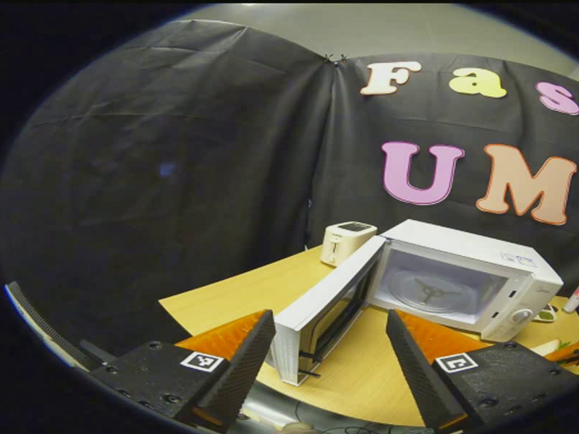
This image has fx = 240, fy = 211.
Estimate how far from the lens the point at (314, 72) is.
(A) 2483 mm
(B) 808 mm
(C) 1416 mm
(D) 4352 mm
(B)
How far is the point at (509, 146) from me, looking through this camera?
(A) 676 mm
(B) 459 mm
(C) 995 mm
(B)
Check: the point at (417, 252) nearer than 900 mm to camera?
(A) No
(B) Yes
(B)
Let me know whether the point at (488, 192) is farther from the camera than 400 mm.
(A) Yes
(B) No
(A)
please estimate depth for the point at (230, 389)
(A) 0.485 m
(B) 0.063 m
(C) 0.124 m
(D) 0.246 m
(B)
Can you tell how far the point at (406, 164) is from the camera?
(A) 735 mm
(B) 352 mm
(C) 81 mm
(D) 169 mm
(A)
